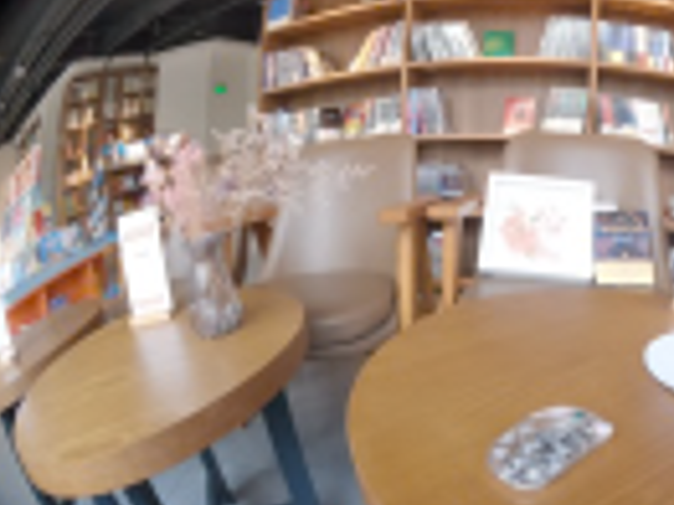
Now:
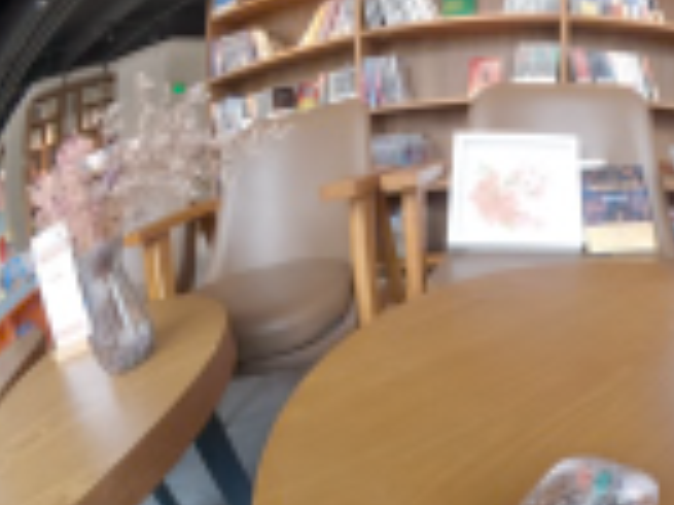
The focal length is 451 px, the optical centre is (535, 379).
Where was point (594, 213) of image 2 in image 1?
[603, 251]
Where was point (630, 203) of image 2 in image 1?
[634, 243]
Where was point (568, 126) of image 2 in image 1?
[586, 172]
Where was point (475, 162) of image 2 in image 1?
[505, 199]
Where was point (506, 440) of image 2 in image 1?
[515, 392]
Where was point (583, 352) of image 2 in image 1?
[573, 349]
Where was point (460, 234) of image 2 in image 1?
[489, 260]
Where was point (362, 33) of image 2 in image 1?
[409, 64]
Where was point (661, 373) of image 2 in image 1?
[624, 364]
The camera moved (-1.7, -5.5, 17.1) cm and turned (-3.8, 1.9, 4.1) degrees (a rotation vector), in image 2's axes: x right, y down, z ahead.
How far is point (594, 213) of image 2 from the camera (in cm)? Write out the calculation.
Match in image 1: (603, 251)
Lens distortion: too large to triangulate
Depth: about 95.8 cm
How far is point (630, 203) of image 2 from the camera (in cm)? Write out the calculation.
Match in image 1: (634, 243)
Lens distortion: too large to triangulate
Depth: about 95.6 cm
